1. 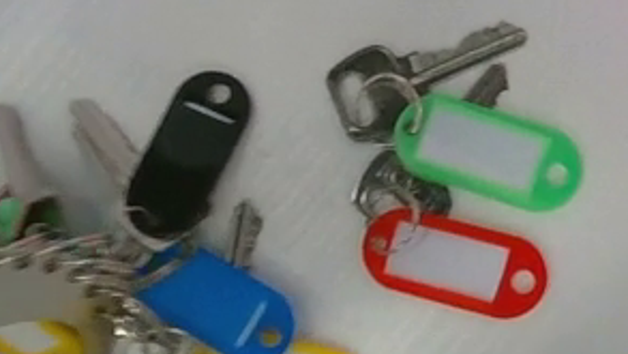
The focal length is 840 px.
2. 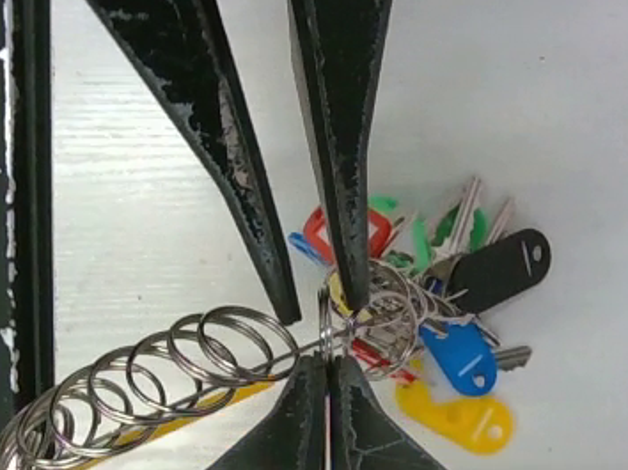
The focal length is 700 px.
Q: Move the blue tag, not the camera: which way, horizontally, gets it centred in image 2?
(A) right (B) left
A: (B) left
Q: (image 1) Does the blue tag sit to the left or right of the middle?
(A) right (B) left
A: (B) left
